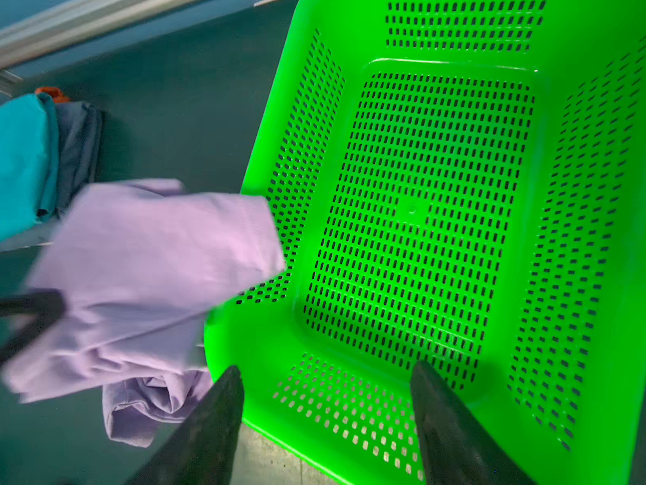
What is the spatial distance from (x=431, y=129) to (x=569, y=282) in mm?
167

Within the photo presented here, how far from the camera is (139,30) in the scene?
16.10 inches

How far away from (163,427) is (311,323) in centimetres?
22.4

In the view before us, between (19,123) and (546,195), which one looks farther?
(19,123)

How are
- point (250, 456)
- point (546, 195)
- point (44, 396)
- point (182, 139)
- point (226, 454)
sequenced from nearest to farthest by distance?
point (226, 454), point (44, 396), point (546, 195), point (250, 456), point (182, 139)

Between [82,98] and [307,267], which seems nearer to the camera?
[307,267]

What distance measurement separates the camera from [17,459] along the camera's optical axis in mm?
403

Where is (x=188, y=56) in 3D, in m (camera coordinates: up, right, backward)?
(0.260, -0.202, -0.393)

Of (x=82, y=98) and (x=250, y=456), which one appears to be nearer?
(x=250, y=456)

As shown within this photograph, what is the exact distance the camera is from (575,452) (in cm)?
15.9

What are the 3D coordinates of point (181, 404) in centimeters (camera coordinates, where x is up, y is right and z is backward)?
(-16.3, -15.3, -30.0)

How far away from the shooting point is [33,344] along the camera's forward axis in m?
0.157

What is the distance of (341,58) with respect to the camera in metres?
0.273

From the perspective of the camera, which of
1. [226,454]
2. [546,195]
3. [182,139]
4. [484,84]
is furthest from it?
[182,139]

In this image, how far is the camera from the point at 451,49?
0.261 metres

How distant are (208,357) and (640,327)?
0.263 m

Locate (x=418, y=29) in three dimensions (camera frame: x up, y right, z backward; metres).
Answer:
(0.191, 0.091, -0.252)

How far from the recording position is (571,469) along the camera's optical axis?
0.160 metres

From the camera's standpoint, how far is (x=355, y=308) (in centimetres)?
27.8

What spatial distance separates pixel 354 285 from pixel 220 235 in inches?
5.62

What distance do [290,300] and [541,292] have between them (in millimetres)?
219

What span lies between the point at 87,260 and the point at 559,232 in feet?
1.106

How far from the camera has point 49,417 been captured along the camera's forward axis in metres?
0.394
